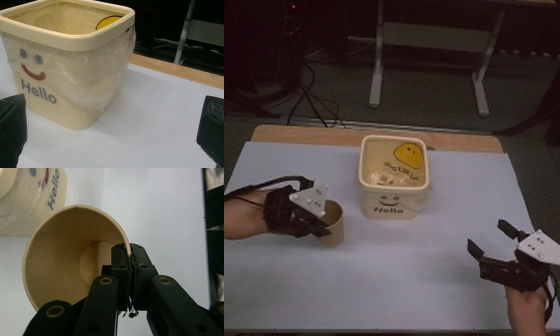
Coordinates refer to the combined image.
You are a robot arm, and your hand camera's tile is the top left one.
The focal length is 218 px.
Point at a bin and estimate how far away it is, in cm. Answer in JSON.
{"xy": [64, 82], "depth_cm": 27.5}
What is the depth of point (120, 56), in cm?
30.1
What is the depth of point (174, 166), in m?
0.276
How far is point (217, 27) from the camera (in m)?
1.614
